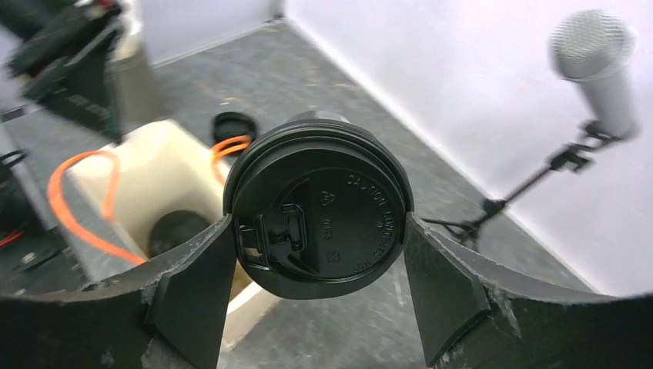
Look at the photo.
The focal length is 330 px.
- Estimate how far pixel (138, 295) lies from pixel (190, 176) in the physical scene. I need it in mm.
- approx 409 mm
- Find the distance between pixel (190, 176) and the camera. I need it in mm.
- Pixel (190, 176) sits about 448 mm away.
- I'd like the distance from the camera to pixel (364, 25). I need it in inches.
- I'd say 31.3 in.
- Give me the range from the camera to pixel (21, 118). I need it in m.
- 0.658 m.
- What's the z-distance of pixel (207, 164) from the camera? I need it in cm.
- Close to 38.3 cm.
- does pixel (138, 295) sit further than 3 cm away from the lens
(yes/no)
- yes
